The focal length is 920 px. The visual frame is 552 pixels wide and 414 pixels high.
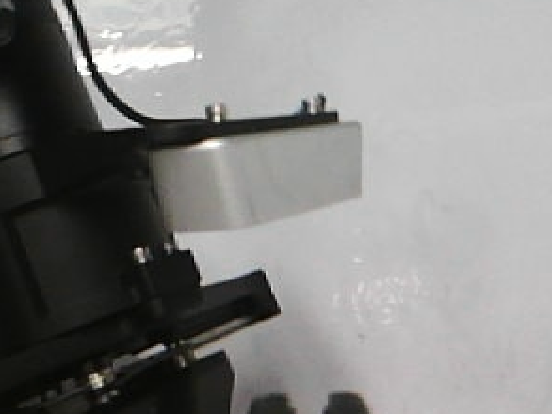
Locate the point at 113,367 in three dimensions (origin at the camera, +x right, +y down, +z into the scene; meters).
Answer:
(-0.045, 0.045, 0.260)

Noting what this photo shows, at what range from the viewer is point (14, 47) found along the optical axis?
25.9 centimetres

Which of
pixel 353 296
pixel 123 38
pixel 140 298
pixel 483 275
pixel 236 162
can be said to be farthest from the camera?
pixel 123 38

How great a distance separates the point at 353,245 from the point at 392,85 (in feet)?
0.28

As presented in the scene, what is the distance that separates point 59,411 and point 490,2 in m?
0.29

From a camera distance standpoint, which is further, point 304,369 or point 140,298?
point 304,369

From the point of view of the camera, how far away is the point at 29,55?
261mm

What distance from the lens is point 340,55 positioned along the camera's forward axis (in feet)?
1.55

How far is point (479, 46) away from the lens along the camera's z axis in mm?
424

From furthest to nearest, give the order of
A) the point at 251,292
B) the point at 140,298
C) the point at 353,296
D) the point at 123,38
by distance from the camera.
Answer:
the point at 123,38, the point at 353,296, the point at 251,292, the point at 140,298

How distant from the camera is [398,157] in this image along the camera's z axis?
41.7 cm

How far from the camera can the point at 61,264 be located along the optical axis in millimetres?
248

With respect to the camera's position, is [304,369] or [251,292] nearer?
[251,292]

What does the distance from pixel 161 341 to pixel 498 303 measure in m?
0.14

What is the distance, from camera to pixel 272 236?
436mm

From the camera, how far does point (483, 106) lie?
0.41 metres

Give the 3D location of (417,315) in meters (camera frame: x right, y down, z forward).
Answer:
(0.057, 0.044, 0.370)

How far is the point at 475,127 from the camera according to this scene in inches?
15.79

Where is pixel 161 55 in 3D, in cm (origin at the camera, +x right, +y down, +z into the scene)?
(-7.0, -9.2, 56.4)

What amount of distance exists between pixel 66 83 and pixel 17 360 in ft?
0.26

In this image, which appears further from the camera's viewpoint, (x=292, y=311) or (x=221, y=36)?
(x=221, y=36)

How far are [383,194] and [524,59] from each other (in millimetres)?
87

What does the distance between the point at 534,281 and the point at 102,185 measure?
6.91 inches
